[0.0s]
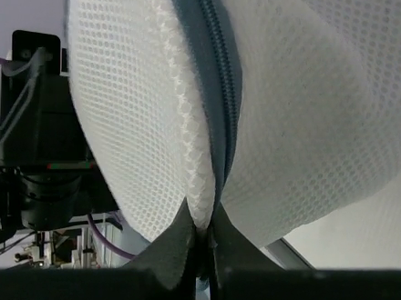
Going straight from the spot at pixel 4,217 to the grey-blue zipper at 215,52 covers 10.3 inches.
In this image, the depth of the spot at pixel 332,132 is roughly 5.2 inches.
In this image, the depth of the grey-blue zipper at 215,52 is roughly 4.3 inches.
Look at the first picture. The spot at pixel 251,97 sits 4.7 inches from the camera.
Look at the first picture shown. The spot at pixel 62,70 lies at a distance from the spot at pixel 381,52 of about 11.1 inches.
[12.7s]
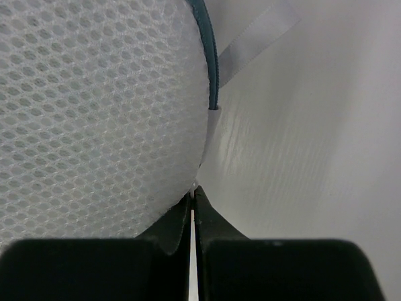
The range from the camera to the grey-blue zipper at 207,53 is 4.3 inches.
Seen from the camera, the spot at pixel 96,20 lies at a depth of 3.5 inches.
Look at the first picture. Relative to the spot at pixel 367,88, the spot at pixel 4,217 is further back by 6.5 inches.
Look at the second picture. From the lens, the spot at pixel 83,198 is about 4.3 inches away.
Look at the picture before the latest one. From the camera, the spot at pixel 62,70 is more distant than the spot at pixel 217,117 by 8.7 inches.
